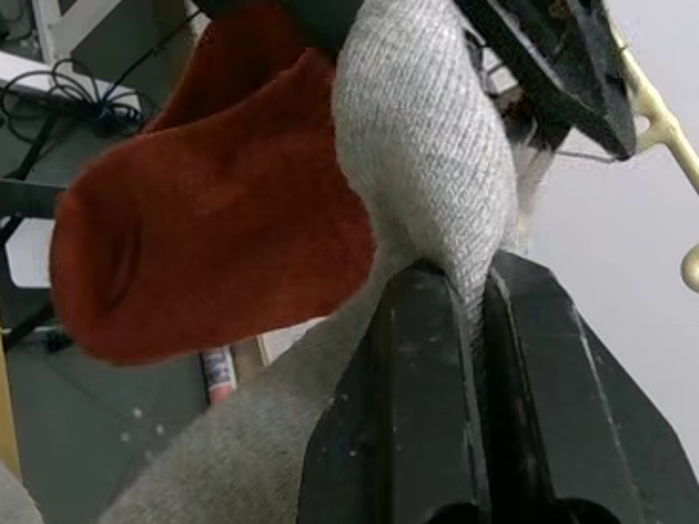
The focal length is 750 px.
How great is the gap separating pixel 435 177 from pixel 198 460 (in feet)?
0.162

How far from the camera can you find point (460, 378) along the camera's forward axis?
70 millimetres

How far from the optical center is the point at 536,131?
134mm

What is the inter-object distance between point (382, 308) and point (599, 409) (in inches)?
0.96

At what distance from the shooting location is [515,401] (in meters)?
0.071

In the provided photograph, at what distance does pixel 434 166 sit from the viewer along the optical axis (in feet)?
0.295

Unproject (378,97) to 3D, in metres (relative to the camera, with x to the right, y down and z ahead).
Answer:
(0.004, -0.021, 0.094)

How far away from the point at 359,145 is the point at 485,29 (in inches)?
1.70

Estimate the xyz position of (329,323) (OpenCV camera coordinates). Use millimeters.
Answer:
(-3, 9, 107)

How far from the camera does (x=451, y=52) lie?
9.6cm

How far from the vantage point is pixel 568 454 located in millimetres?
63

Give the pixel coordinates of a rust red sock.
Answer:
[217,219]

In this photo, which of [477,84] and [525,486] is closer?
[525,486]

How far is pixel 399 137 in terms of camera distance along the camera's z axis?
0.304 feet

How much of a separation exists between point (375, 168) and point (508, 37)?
0.045m

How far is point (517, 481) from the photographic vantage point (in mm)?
67

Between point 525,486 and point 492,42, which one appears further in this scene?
point 492,42

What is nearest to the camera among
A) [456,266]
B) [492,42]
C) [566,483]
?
[566,483]
